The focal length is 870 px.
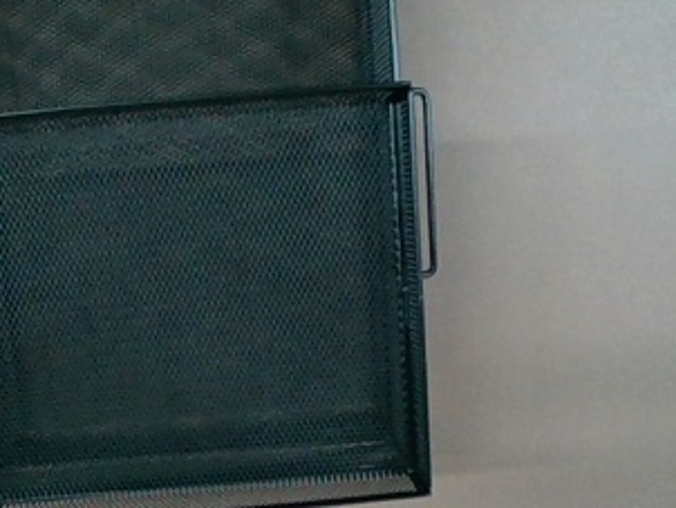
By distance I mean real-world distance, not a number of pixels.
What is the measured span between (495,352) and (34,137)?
325 millimetres

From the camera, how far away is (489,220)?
0.575 m

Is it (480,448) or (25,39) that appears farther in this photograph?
(480,448)

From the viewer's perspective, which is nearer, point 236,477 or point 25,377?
point 236,477

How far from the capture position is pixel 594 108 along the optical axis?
57.7 cm

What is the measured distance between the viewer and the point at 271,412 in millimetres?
557

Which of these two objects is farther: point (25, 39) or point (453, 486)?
point (453, 486)

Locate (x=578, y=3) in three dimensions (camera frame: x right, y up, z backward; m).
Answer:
(0.147, 0.154, -0.571)

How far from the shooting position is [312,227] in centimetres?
55.4

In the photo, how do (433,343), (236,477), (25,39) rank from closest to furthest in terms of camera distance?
(236,477) → (25,39) → (433,343)

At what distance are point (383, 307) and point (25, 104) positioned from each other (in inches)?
10.07

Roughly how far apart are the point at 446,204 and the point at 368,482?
0.678ft

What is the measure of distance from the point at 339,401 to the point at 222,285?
107 millimetres

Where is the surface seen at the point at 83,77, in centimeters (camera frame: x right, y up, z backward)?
(-15.8, 11.0, -53.6)

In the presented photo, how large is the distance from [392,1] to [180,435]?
0.294 m

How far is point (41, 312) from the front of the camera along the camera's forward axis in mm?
539

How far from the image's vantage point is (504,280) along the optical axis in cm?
57.9

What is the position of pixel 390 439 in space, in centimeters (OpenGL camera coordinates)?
(3.0, -10.8, -50.3)

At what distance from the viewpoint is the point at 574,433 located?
592 mm

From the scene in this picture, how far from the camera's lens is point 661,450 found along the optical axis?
0.600m

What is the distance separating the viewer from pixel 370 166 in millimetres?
499

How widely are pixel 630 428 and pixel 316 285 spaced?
235 millimetres

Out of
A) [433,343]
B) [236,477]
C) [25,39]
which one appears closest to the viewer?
[236,477]
